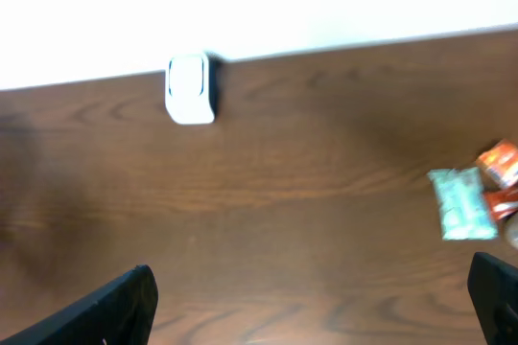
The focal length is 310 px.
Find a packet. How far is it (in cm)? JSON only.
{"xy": [467, 224], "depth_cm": 51.9}
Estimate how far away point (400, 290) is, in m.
0.51
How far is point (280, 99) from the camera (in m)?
0.67
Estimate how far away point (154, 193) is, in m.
0.61
